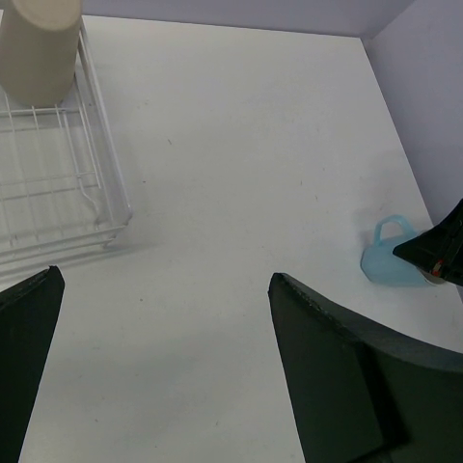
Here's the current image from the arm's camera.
State whether the beige cup appears left or right of the gripper.
(A) left
(B) right
(A) left
How far to the side of the end effector does the dish rack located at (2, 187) lie?
(A) 20.6 cm right
(B) 20.6 cm left
(B) 20.6 cm left
Tell me how much farther the gripper must advance to line up with the dish rack.
(A) 33.4 cm
(B) 23.9 cm
(C) 17.0 cm
(D) 12.2 cm
(B) 23.9 cm
What is the depth gap between the gripper fingertips and the beige cup, along the approach direction only?
(A) 27.5 cm
(B) 17.1 cm
(C) 10.6 cm
(A) 27.5 cm
